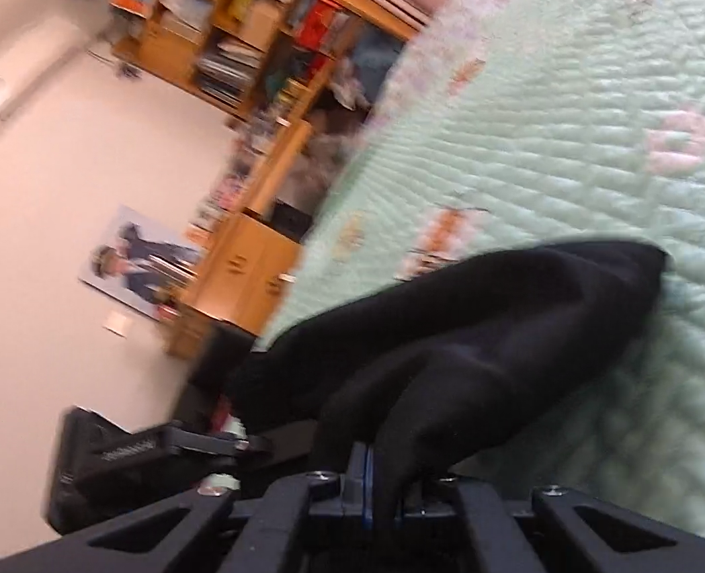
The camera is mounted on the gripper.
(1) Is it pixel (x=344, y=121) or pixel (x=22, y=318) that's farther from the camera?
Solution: Pixel (x=344, y=121)
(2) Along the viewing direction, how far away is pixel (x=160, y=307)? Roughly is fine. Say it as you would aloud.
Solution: Seven feet
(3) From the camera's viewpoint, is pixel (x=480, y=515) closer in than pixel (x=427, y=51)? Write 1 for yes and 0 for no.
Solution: 1
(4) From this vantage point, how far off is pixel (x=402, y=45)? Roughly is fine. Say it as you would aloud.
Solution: Seven feet
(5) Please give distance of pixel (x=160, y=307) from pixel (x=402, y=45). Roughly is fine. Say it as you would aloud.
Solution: Five feet
